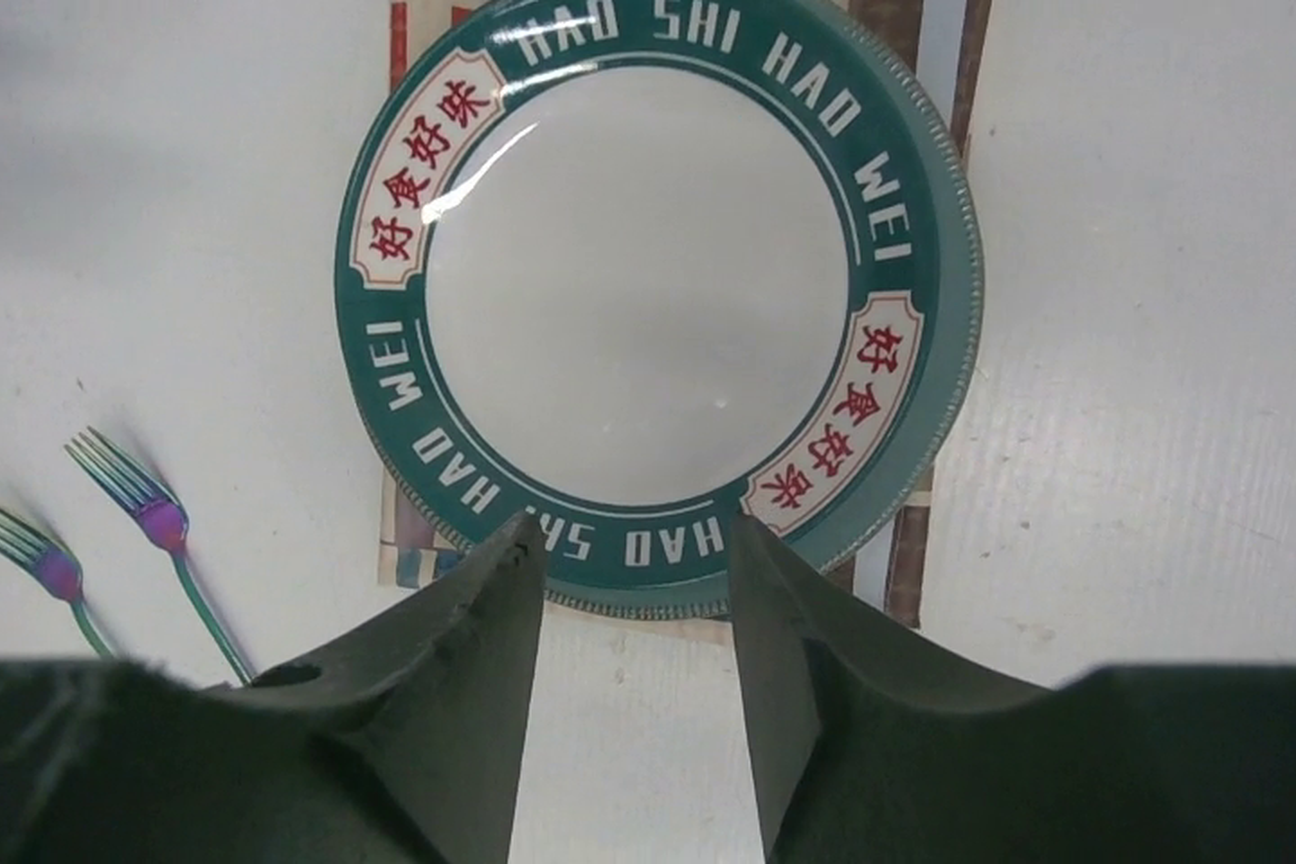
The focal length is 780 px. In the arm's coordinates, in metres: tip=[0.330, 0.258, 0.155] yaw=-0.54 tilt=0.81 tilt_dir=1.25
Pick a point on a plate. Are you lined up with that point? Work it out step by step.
Plate: at (634, 306)
Going straight down, the gripper lands at: (716, 457)
Offset right in the image ≈ -0.030 m
Offset up in the image ≈ 0.052 m
Image right, in the arm's axes = (cos(yaw), sin(yaw)) = (cos(-0.54), sin(-0.54)) = (0.858, -0.514)
Image up, in the arm's axes = (-sin(yaw), cos(yaw)) = (0.514, 0.858)
Move = offset right × image right + offset up × image up = -0.030 × (0.858, -0.514) + 0.052 × (0.514, 0.858) = (0.001, 0.060) m
Target = tip + move = (0.330, 0.258) + (0.001, 0.060) = (0.331, 0.318) m
Length of the move = √(0.001² + 0.060²) = 0.060 m
Lined up (within 0.02 m)? 0.060 ≥ 0.02, so no
